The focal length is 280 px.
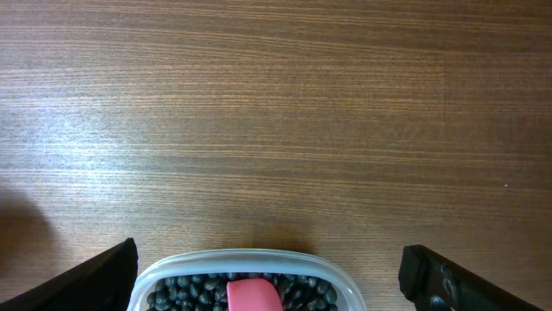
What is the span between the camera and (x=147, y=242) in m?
0.252

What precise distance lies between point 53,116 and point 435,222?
1.170 ft

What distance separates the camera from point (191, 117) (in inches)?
9.87

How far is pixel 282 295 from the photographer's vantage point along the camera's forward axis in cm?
20.1

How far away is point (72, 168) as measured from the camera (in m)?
0.254

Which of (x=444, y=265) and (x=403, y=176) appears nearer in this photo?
(x=444, y=265)

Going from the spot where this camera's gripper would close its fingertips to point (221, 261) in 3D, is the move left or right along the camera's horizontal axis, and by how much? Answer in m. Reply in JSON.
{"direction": "left", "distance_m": 0.033}

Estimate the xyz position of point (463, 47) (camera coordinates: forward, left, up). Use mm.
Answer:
(244, -168, 95)

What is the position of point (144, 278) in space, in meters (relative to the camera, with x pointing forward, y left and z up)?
(0.180, 0.083, -0.080)

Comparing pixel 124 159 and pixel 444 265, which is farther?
pixel 124 159

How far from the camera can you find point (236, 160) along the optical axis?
249 millimetres

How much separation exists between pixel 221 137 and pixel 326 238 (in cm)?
12.9

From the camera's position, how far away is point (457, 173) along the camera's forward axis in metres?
0.243

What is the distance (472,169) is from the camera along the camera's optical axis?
0.243 meters

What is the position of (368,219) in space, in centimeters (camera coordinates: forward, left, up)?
(24.5, -8.4, -5.7)

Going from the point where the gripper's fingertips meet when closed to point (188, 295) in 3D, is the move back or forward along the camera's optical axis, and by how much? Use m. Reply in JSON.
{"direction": "forward", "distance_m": 0.097}

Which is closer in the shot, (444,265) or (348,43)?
(444,265)

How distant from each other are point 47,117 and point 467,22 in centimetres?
38.8

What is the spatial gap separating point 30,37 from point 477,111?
0.409 meters

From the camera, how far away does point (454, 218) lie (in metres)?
0.243

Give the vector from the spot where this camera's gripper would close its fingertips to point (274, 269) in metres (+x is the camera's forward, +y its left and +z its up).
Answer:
(0.080, -0.001, -0.036)

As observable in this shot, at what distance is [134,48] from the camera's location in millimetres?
253

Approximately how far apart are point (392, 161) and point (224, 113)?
15.5cm

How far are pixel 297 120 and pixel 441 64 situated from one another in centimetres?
13.6

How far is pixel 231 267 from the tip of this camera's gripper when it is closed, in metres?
0.091
